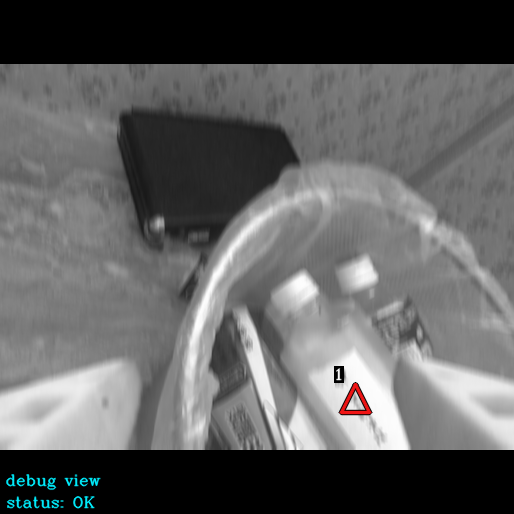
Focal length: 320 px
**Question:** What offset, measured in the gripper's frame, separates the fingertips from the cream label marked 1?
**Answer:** Right by 52 mm; down by 77 mm; forward by 58 mm

